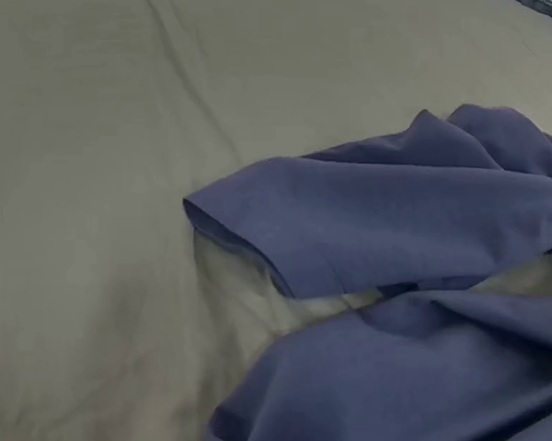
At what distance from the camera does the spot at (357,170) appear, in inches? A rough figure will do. Roughly 6in
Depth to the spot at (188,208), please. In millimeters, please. Roughly 153mm
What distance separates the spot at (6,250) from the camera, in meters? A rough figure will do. Roughly 0.14m
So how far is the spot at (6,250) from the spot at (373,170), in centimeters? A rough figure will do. Roughly 15cm
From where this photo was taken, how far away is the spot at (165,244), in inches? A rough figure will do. Roughly 6in
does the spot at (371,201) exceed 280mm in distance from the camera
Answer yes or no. No
